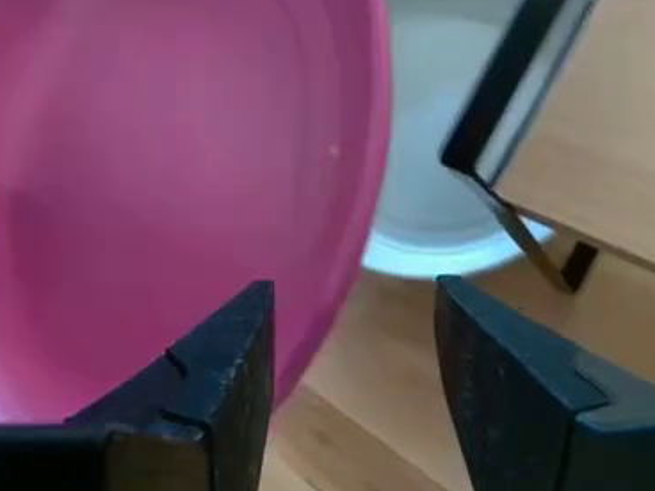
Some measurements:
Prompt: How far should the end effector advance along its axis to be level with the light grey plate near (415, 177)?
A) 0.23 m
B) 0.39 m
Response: A

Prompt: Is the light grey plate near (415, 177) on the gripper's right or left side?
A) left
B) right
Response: B

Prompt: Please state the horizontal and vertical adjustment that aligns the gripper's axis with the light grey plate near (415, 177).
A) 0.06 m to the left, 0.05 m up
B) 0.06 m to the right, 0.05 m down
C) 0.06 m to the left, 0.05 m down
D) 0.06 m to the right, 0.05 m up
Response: B

